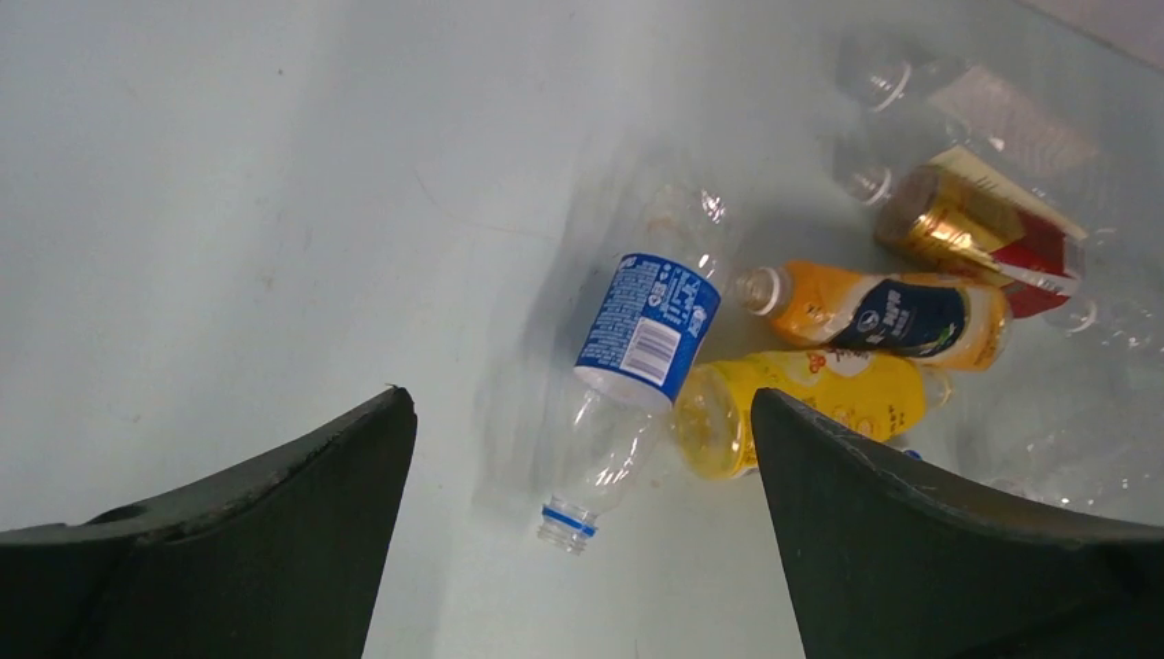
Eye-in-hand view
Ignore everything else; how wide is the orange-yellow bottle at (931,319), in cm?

about 5 cm

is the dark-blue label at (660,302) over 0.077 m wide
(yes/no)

no

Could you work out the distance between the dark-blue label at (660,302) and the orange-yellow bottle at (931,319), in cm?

about 20 cm

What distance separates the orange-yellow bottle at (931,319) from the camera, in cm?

about 40 cm

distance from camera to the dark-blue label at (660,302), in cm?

about 33 cm

